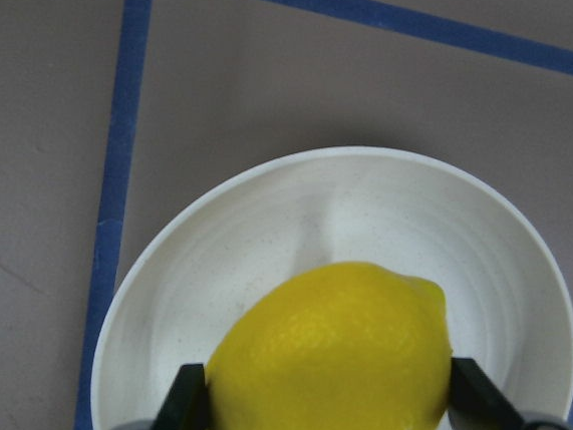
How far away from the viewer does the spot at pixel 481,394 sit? 12.4 centimeters.
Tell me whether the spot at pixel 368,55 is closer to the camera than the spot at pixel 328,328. Nope.
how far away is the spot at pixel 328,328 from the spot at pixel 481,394 4.5 centimeters.
